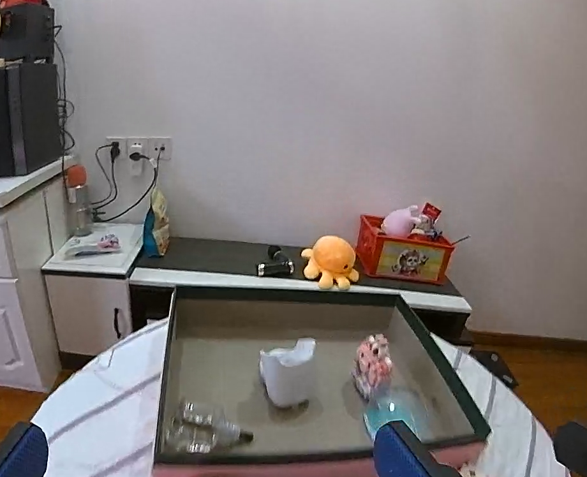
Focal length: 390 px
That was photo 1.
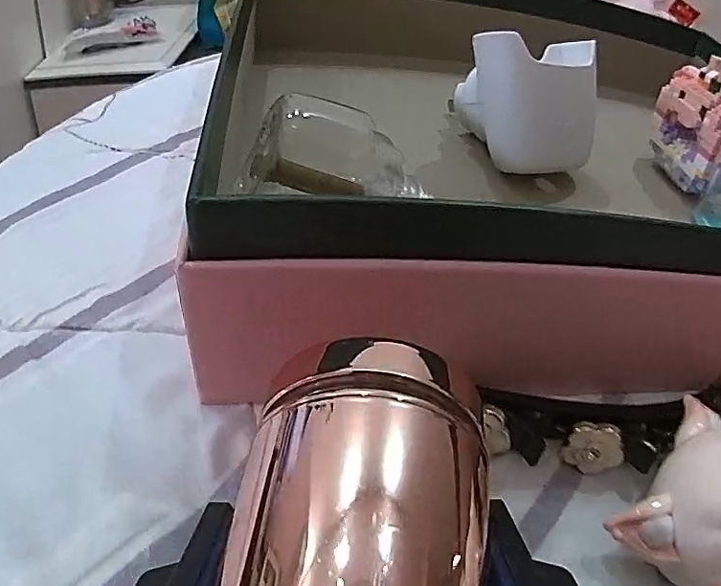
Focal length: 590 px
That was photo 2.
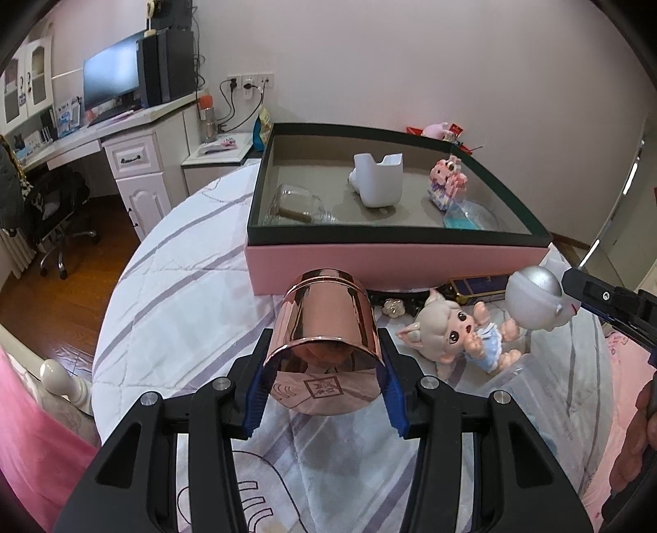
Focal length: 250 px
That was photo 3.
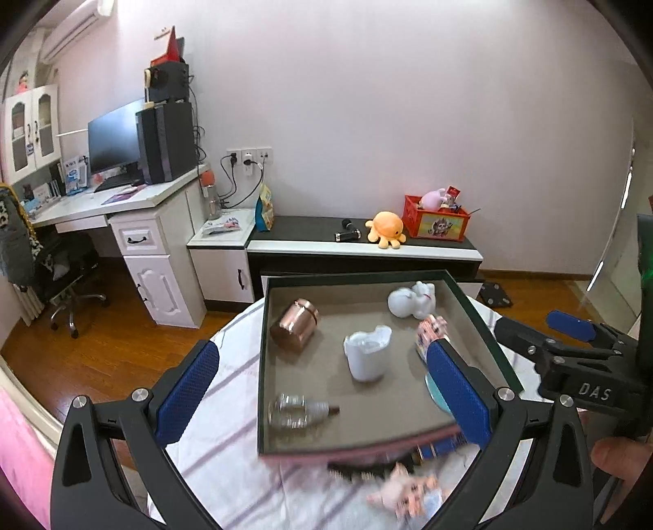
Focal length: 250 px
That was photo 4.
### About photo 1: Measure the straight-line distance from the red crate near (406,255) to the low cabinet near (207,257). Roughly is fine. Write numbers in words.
seventy-one centimetres

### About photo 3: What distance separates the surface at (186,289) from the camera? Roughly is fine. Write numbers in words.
seventeen centimetres

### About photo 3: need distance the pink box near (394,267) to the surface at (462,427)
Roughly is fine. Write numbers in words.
twelve centimetres

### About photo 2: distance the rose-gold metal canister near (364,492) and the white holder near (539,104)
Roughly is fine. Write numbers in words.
seventeen centimetres

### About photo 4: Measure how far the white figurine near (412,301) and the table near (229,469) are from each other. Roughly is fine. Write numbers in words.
thirty-one centimetres

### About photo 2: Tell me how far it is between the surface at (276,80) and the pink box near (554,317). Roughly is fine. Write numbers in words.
twenty centimetres

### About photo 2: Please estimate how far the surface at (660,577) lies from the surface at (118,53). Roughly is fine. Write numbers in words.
one hundred sixteen centimetres

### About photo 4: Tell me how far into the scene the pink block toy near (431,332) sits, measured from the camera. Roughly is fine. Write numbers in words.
twenty-seven centimetres

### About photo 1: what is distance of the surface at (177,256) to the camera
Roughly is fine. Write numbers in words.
one hundred thirty-one centimetres

